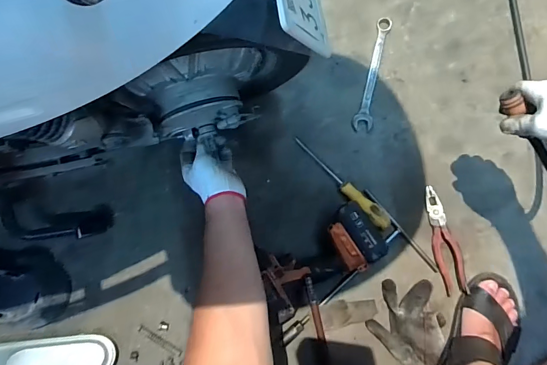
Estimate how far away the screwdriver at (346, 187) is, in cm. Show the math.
Edges: (298, 138), (389, 227)
Real span across the view ≈ 24.5 cm
Span in pixels = √((389 − 298)² + (227 − 138)²) = 127 px
Focal length ≈ 360 px
Depth = focal length × real span / span in pixels = 360 × 24.5 / 127 = 69.4 cm
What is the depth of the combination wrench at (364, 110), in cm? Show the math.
Edges: (382, 18), (361, 131)
Real span across the view ≈ 24.3 cm
Span in pixels = √((382 − 361)² + (131 − 18)²) = 115 px
Depth = focal length × real span / span in pixels = 360 × 24.3 / 115 = 76.1 cm
